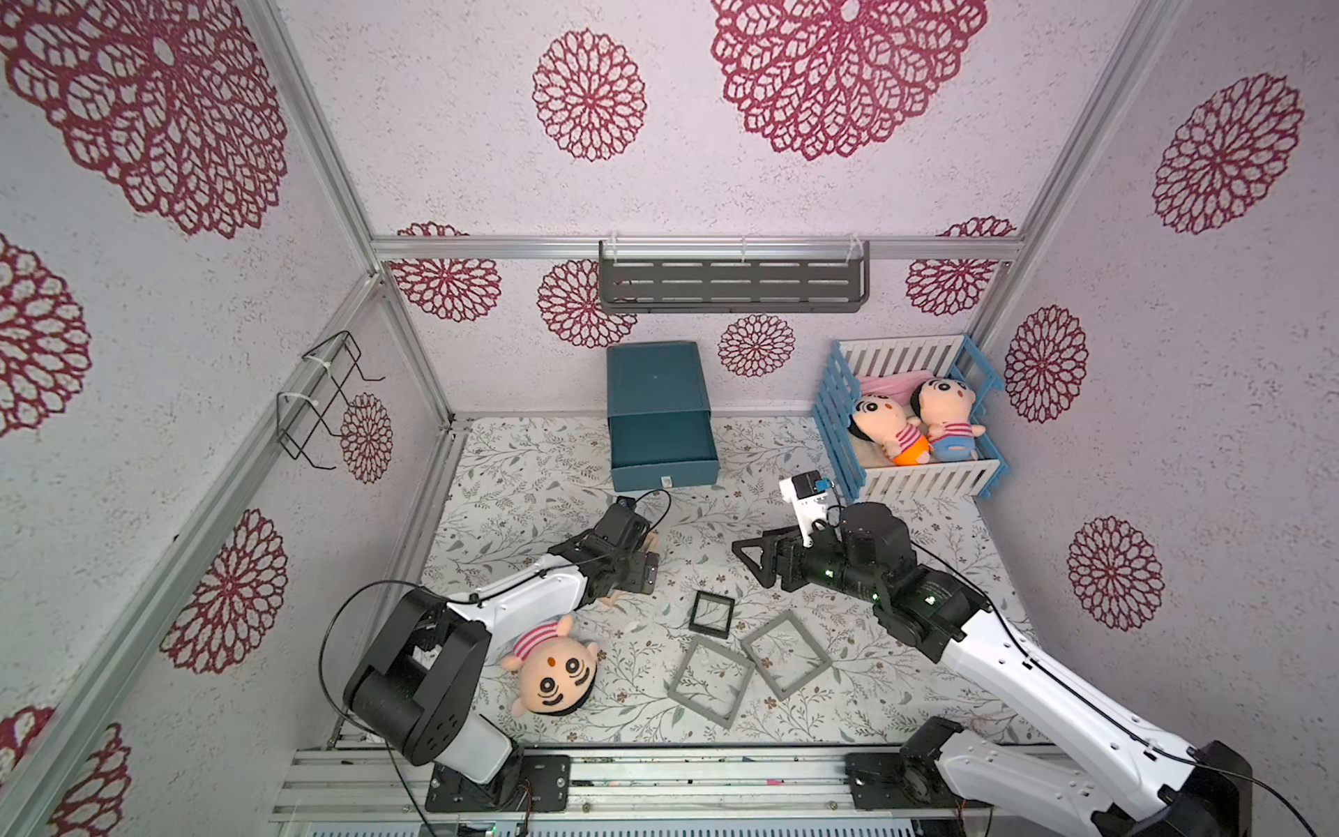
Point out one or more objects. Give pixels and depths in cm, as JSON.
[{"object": "large plush doll head", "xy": [557, 678], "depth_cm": 76.7}, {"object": "plush doll orange pants", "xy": [879, 420], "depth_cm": 104.9}, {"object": "black brooch box", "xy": [711, 614], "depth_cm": 93.0}, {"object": "blue white toy crib", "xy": [896, 416], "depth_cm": 103.8}, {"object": "plush doll blue pants", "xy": [945, 404], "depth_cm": 104.5}]
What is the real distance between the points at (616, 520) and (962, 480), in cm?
74.8
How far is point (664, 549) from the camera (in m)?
1.014
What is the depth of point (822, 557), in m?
0.637
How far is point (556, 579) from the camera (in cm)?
60.0
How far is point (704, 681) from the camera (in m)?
0.850
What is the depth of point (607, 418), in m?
0.936
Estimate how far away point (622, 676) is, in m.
0.859
